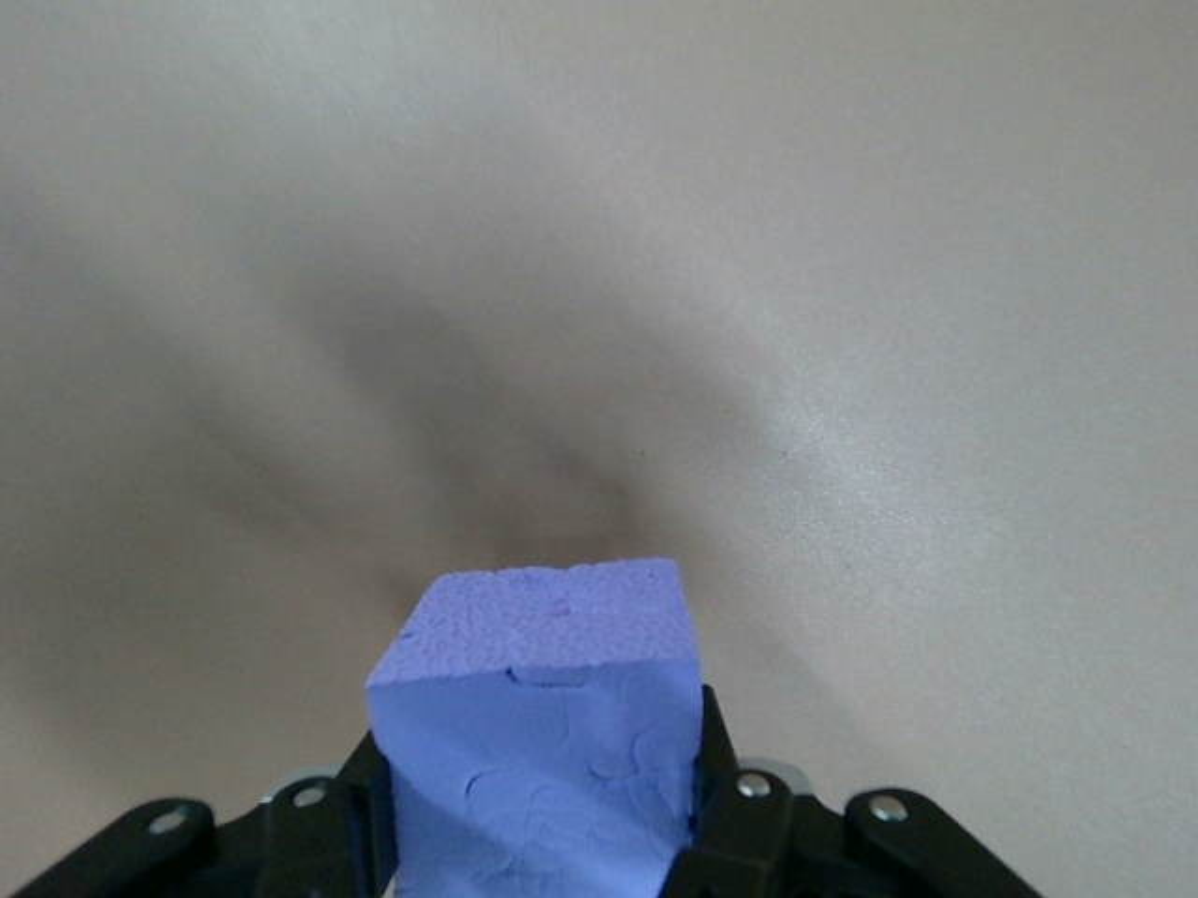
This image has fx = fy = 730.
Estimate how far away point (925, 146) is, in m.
0.216
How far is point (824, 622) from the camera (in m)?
0.231
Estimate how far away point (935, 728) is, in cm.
22.9
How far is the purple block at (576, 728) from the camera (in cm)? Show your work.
Physical size ~ 5.6 cm
Opposite edges: (373, 728), (699, 728)
Apparent size = 699 - 373 = 326 px
Depth = focal length * physical size / apparent size = 730 * 5.6 / 326 = 12.5 cm
